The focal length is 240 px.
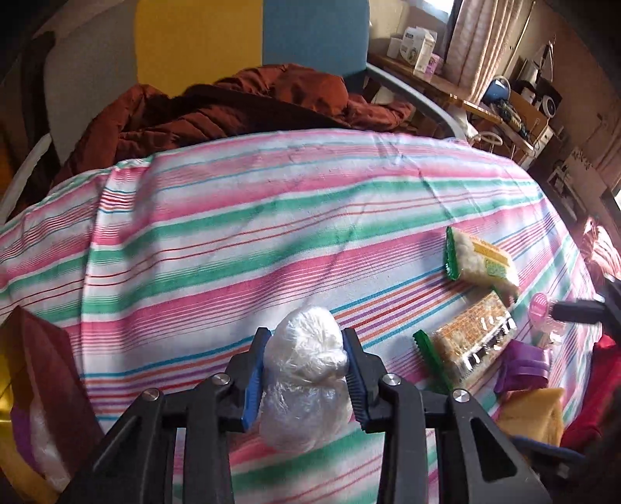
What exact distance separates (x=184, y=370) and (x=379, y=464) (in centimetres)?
13.4

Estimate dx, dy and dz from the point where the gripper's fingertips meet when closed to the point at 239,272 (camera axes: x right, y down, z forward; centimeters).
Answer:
(-4.5, -3.4, 2.8)

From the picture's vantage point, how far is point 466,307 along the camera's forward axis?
0.17m

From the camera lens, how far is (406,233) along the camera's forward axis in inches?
7.94

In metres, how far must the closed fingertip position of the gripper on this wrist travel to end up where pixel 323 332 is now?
0.04

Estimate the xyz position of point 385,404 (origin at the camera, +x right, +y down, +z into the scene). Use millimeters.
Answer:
(28, 46, 69)

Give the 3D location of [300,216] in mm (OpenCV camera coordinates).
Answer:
(-4, -44, 190)

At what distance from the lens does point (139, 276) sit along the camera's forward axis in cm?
14.7

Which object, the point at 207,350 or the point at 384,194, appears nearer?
the point at 207,350

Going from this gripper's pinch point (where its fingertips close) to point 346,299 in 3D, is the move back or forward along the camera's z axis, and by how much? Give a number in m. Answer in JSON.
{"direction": "forward", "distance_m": 0.031}

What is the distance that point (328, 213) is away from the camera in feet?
0.64

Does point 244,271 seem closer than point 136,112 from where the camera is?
Yes

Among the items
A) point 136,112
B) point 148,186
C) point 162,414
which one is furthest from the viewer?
point 136,112

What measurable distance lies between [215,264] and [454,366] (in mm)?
179

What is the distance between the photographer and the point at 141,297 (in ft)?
0.46

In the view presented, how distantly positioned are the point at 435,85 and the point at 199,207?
92.4 centimetres

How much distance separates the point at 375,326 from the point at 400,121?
452 mm

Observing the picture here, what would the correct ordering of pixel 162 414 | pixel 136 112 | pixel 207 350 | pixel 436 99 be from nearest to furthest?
pixel 162 414 → pixel 207 350 → pixel 136 112 → pixel 436 99

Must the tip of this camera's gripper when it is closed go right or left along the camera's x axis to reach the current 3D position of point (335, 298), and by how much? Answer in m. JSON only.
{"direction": "right", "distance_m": 0.021}

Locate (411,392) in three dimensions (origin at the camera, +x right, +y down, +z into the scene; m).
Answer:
(0.037, 0.042, 0.069)

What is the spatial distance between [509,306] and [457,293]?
84 mm

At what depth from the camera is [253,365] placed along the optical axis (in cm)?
8.8

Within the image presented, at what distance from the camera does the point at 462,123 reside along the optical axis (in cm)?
70.3

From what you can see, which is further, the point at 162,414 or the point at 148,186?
the point at 148,186

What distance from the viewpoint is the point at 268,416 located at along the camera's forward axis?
9.2 centimetres

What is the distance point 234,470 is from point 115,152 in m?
0.43

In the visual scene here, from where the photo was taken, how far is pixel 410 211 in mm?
216
